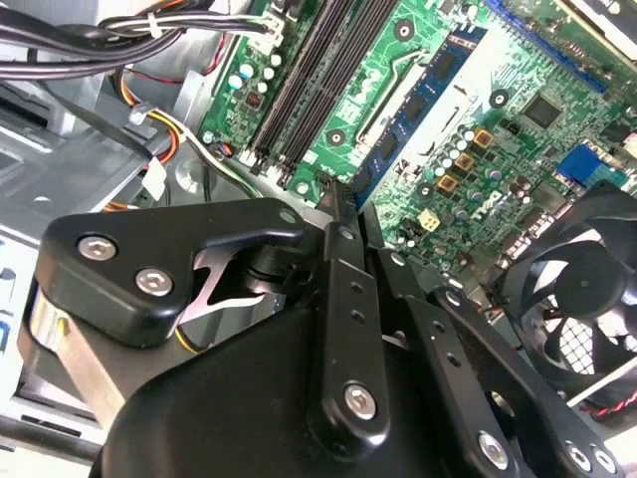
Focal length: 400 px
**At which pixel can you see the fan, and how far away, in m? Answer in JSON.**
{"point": [582, 289], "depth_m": 0.203}

